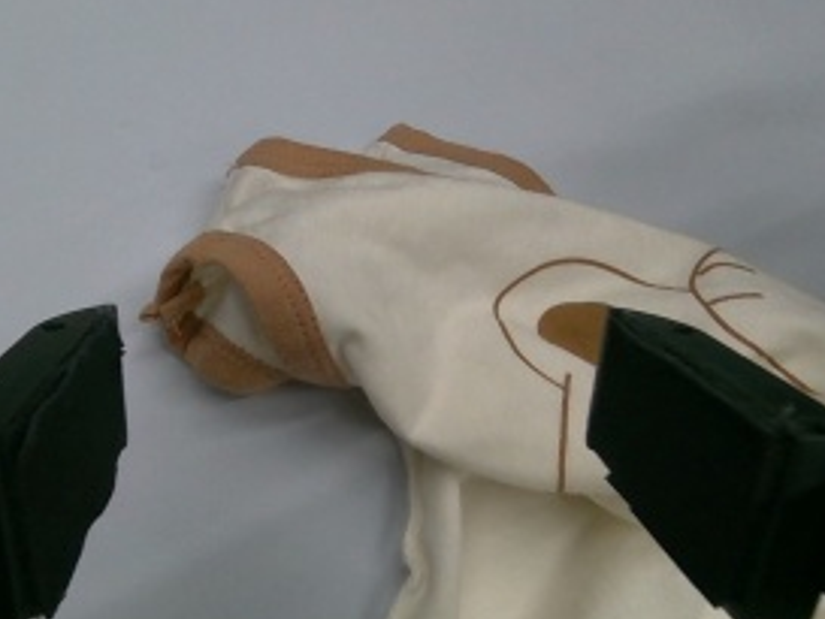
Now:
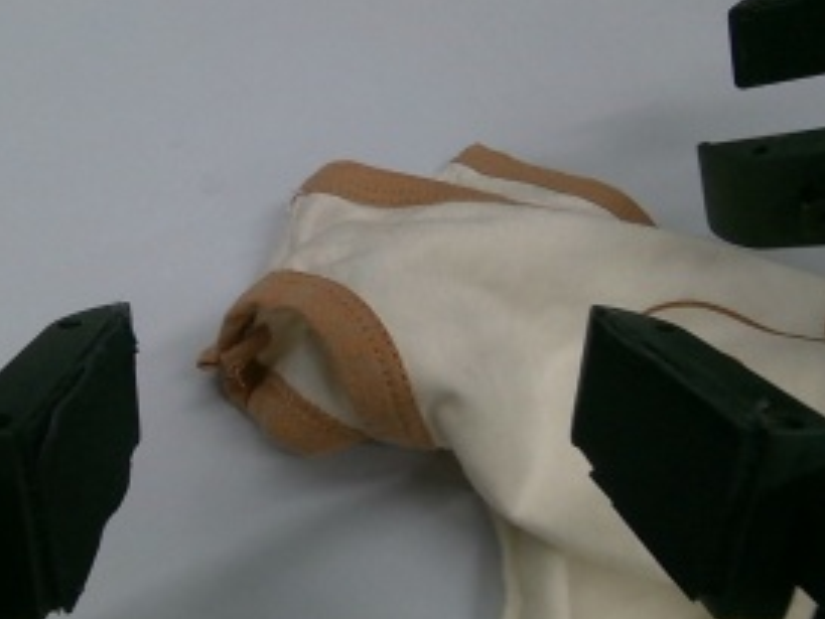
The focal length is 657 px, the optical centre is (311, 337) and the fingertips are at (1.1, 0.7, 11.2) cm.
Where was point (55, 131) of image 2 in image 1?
[11, 113]
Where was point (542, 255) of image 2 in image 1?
[443, 217]
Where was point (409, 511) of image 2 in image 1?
[326, 439]
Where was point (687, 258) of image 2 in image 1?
[575, 221]
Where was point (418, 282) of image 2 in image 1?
[330, 239]
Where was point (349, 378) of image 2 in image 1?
[267, 322]
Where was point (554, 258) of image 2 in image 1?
[454, 220]
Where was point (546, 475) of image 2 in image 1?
[444, 404]
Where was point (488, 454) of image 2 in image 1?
[388, 385]
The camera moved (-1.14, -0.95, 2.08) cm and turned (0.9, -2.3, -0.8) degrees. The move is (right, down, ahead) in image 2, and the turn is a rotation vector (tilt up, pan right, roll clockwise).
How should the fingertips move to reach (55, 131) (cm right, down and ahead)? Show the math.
In image 1: (11, 113)
Lens distortion: small
Corrected for the turn = (11, 113) rotated by (-0.9, 2.3, 0.8) degrees = (47, 124)
Disparity in x = 47 − 55 = -8 px, too small to triangulate
Depth by eye ≈ 19.5 cm
Right of the camera = (x − centre x) × depth / focal length = (55 − 311) × 19.5 / 657 = -7.6 cm
Down from the camera = (y − centre y) × depth / focal length = (131 − 337) × 19.5 / 657 = -6.1 cm
Offset = (right, down, depth) − fingertips = (-7.6, -6.1, 19.5) − (1.1, 0.7, 11.2) = (-8.7, -6.8, 8.3) cm
Would the fingertips close on that exact spot? no
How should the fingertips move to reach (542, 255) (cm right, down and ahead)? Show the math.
In image 1: (443, 217)
Lens distortion: small
Corrected for the turn = (443, 217) rotated by (-0.9, 2.3, 0.8) degrees = (472, 229)
Disparity in x = 472 − 542 = -70 px
Pixels from centre = 472 − 311 = 161 px
Depth = (focal length × move right − pixels from centre × move ahead) / disparity = (657 × (-1.14) − 161 × 2.08) / (-70) = (-748.98 − 334.88) / (-70) = -1083.86 / (-70) = 15.5 cm
Right of the camera = (x − centre x) × depth / focal length = (542 − 311) × 15.5 / 657 = 5.4 cm
Down from the camera = (y − centre y) × depth / focal length = (255 − 337) × 15.5 / 657 = -1.9 cm
Offset = (right, down, depth) − fingertips = (5.4, -1.9, 15.5) − (1.1, 0.7, 11.2) = (4.3, -2.6, 4.3) cm
Would the fingertips close on that exact spot? no
